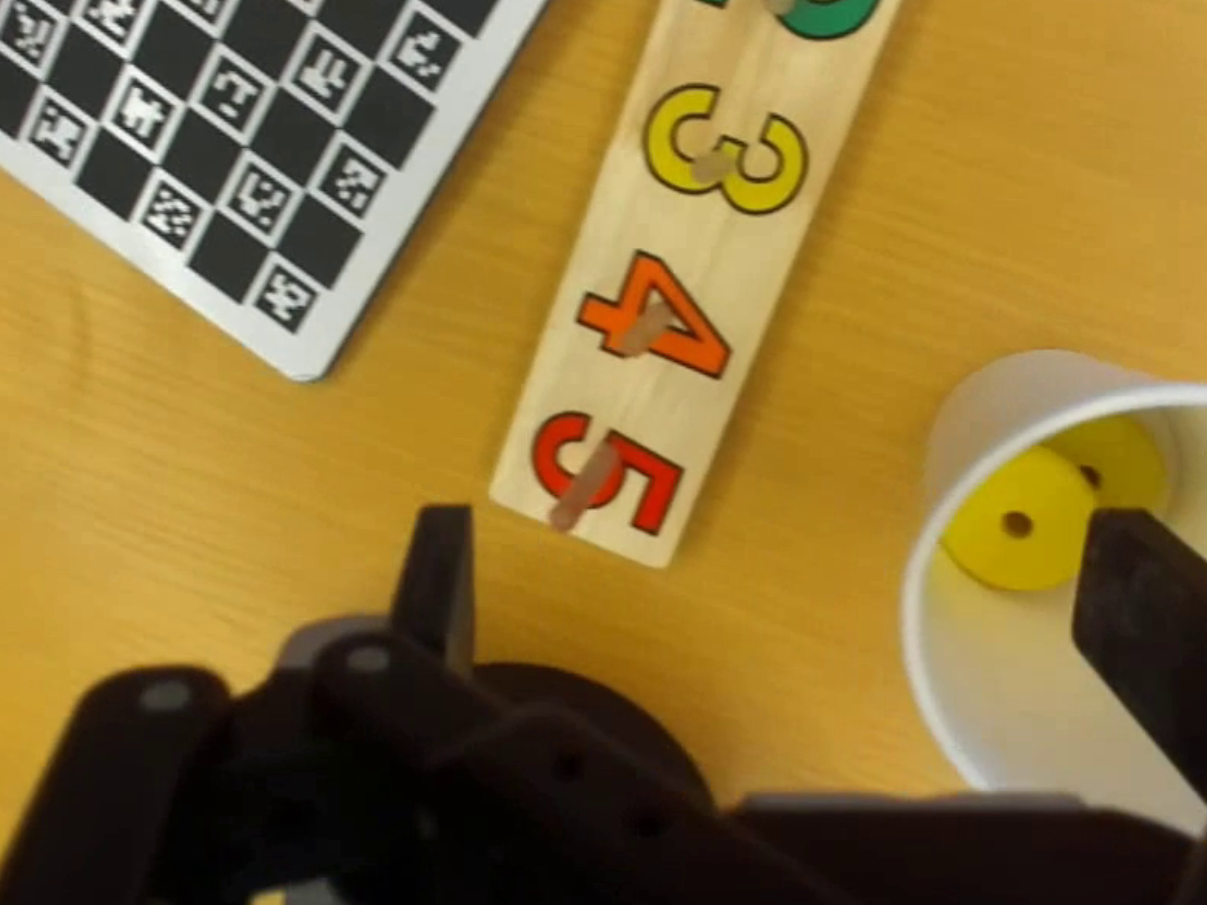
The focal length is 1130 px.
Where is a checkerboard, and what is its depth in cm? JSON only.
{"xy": [230, 108], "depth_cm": 30.9}
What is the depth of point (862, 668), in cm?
32.0
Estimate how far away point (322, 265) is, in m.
0.315
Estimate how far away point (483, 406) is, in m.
0.325
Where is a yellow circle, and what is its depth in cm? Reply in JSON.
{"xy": [1018, 528], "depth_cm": 29.3}
